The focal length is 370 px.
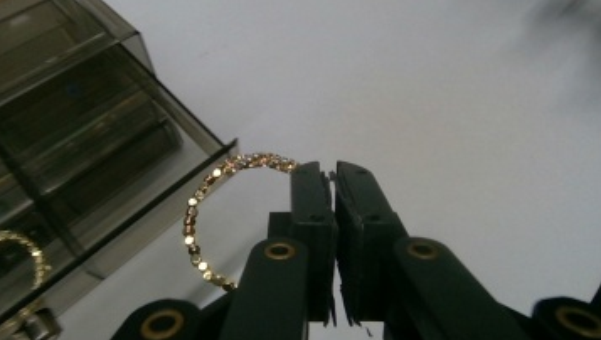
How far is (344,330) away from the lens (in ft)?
0.703

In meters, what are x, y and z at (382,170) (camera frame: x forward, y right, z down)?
(0.268, 0.060, 0.001)

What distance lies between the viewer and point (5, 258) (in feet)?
0.678

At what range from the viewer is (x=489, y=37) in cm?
34.4

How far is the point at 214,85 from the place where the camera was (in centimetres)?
29.7

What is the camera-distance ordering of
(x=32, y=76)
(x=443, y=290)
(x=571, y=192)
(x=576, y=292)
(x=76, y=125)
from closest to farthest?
1. (x=443, y=290)
2. (x=32, y=76)
3. (x=76, y=125)
4. (x=576, y=292)
5. (x=571, y=192)

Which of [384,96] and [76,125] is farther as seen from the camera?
[384,96]

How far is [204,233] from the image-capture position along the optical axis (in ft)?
0.775

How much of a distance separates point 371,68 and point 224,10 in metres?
0.147

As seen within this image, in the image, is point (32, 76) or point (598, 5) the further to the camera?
point (598, 5)

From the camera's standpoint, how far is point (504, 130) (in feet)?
0.961

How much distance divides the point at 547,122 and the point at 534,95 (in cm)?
2.8

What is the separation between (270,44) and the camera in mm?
322

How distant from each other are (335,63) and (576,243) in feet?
0.726

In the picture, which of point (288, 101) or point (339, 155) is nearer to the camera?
point (339, 155)

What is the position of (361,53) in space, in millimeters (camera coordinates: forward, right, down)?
(325, 53, -103)

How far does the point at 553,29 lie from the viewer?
35.6 centimetres

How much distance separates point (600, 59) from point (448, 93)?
0.514 ft

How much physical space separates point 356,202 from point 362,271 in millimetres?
16

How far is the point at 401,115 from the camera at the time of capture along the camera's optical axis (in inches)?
11.57

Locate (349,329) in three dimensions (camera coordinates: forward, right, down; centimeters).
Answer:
(21.5, 2.9, 9.3)

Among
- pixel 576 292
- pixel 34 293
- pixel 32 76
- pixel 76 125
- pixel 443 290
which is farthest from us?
pixel 576 292

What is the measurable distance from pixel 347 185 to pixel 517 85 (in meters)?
0.294
